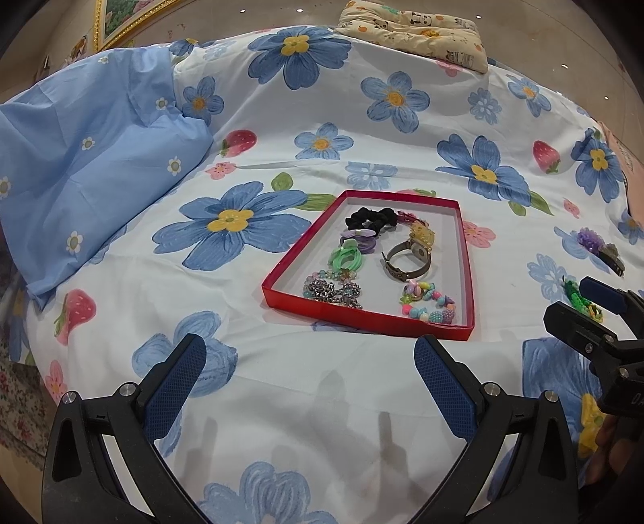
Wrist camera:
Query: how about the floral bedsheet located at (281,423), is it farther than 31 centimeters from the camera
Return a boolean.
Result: False
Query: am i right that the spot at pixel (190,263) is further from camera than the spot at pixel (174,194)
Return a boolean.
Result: False
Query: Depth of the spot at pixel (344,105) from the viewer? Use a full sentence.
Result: From where the picture was taken, the spot at pixel (344,105) is about 52.6 centimeters away.
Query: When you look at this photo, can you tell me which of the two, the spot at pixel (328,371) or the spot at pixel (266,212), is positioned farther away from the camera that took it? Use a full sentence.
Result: Between the spot at pixel (328,371) and the spot at pixel (266,212), the greater distance from the camera belongs to the spot at pixel (266,212).
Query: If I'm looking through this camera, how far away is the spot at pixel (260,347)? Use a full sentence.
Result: Relative to the camera, the spot at pixel (260,347) sits at a depth of 17.1 centimeters.
